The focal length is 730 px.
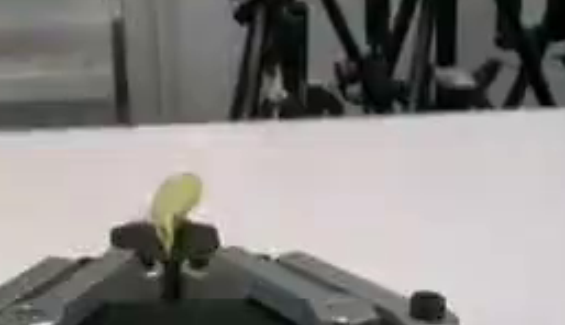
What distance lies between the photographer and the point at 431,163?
0.536 metres

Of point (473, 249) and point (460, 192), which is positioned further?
point (460, 192)

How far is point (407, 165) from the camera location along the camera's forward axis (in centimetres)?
53.2

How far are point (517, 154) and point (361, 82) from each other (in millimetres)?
668

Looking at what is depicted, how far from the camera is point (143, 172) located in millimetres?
520

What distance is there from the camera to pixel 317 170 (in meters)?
0.523

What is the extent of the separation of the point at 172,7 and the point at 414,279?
4.152 ft

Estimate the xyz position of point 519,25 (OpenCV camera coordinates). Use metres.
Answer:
(0.393, -0.235, 1.299)

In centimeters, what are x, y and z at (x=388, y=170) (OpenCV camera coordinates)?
(6.9, 0.4, 52.3)

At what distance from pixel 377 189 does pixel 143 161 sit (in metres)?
0.173

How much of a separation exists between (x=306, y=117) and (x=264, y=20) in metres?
0.165

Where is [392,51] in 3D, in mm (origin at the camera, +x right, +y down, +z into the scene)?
(174, -183, 1226)

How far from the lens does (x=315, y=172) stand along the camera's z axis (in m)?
0.519

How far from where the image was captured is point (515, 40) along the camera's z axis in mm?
1307

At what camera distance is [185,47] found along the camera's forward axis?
1.582 m

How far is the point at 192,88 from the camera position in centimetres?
161.5

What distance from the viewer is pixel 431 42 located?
1.241 metres

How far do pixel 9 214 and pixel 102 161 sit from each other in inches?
4.09

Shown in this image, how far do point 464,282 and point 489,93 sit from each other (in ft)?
3.395
